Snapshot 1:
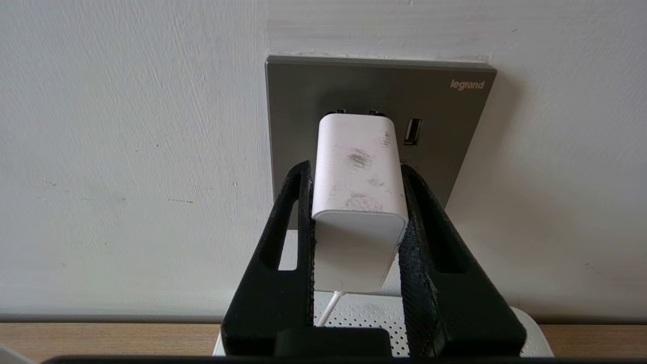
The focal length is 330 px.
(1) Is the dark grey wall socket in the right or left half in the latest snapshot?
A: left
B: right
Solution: B
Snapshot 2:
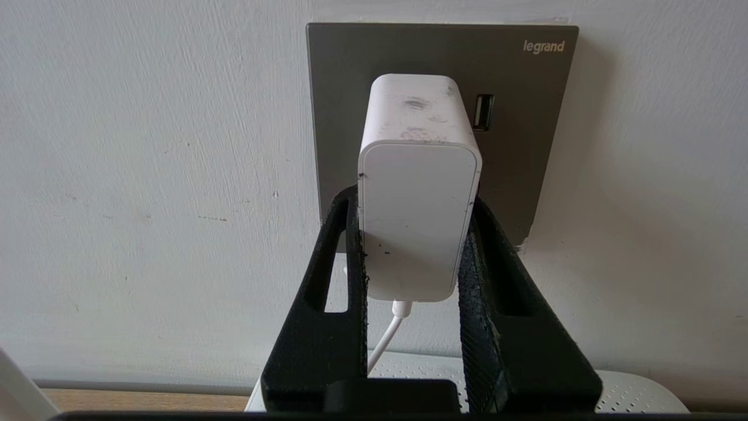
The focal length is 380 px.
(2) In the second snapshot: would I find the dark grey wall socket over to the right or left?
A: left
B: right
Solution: B
